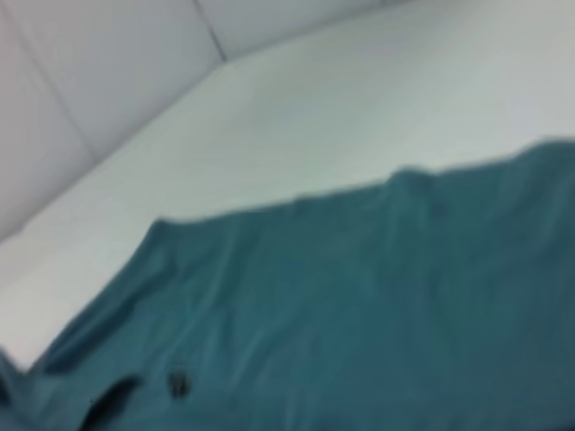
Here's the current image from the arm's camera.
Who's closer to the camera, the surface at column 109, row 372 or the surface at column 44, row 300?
the surface at column 109, row 372
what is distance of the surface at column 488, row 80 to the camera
71.9 cm
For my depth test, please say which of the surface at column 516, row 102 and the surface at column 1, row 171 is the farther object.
the surface at column 1, row 171
